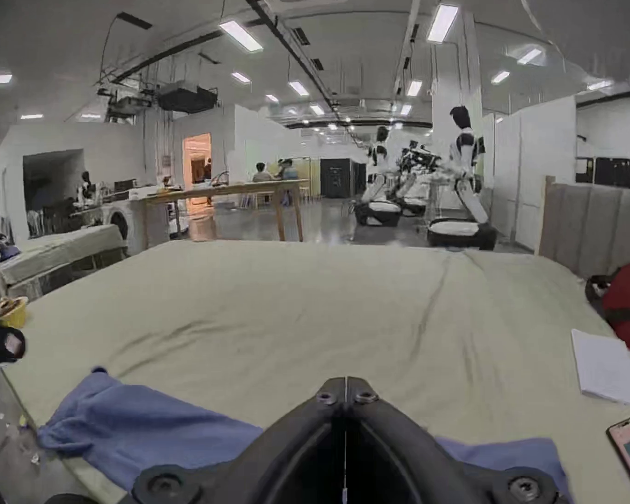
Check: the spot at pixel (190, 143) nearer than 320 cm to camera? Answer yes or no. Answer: no
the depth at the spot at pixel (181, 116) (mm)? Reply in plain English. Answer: Relative to the camera, the spot at pixel (181, 116) sits at a depth of 6832 mm.
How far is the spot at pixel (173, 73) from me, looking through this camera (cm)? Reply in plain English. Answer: Relative to the camera, the spot at pixel (173, 73) sits at a depth of 607.7 cm.
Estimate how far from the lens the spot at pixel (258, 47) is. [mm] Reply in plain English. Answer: The spot at pixel (258, 47) is at a depth of 3941 mm.
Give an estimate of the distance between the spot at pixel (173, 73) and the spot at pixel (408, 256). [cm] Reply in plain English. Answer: The Euclidean distance from the spot at pixel (173, 73) to the spot at pixel (408, 256) measures 885.8 cm.
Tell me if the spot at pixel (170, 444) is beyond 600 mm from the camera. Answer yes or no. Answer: no
